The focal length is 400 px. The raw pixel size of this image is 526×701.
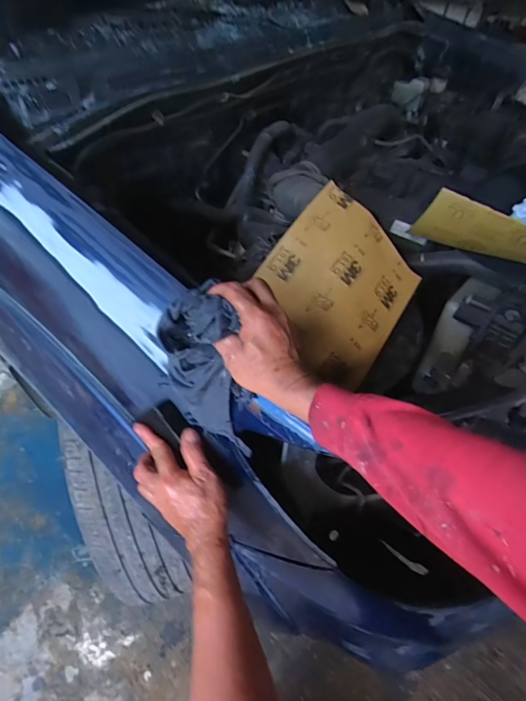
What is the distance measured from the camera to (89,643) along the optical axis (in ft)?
4.01

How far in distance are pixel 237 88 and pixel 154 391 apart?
75.7 cm

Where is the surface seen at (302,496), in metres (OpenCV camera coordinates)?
(0.066, 0.242, 0.659)

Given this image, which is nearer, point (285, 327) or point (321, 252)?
point (285, 327)

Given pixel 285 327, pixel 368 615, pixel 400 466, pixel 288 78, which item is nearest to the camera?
pixel 400 466

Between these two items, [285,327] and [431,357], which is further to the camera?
[431,357]

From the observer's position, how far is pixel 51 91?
72.7 cm

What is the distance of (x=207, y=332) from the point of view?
41.0cm

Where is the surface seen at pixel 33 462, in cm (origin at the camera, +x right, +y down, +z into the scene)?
(-91.5, 44.6, 158.7)

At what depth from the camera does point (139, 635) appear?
123.5cm

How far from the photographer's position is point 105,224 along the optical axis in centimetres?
53.0

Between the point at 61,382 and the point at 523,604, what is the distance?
0.65 m

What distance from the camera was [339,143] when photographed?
1.01 meters

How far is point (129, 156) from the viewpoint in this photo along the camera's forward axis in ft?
3.14

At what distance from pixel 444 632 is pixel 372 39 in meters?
1.52

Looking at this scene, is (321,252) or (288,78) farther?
(288,78)

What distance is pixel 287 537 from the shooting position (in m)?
0.53

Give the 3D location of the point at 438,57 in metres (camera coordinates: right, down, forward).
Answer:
(0.693, -1.159, 1.574)

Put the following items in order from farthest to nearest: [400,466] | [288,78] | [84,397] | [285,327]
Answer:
[288,78] > [84,397] > [285,327] > [400,466]

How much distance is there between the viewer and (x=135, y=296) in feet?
1.65

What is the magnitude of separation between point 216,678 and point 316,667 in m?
1.07

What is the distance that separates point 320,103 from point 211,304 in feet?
3.96

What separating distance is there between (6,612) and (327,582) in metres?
1.27
